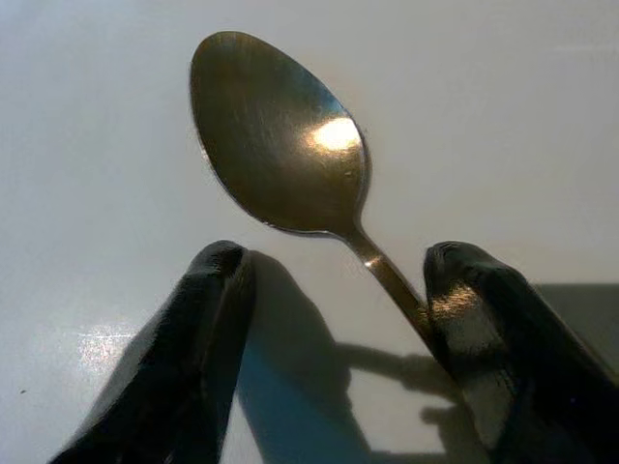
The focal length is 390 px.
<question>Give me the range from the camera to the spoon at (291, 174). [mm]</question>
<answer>112mm, roughly.</answer>
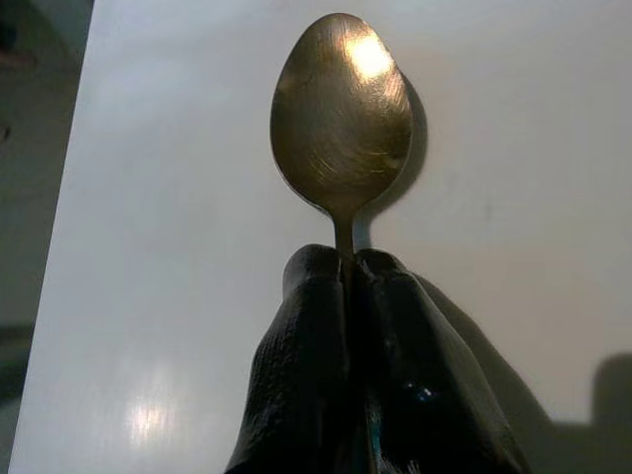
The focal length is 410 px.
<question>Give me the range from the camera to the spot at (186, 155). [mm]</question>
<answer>134mm, roughly.</answer>
